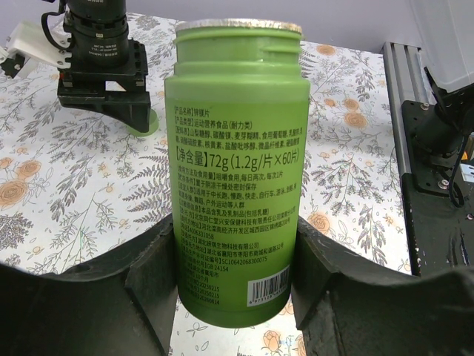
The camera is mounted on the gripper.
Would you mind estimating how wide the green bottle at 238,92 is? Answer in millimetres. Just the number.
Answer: 45
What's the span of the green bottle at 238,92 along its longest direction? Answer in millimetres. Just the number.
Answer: 101
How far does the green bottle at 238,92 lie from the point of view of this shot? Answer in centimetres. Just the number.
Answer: 7.8
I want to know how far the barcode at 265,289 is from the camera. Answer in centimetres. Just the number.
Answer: 10.4
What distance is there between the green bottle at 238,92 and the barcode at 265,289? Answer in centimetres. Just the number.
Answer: 6.9
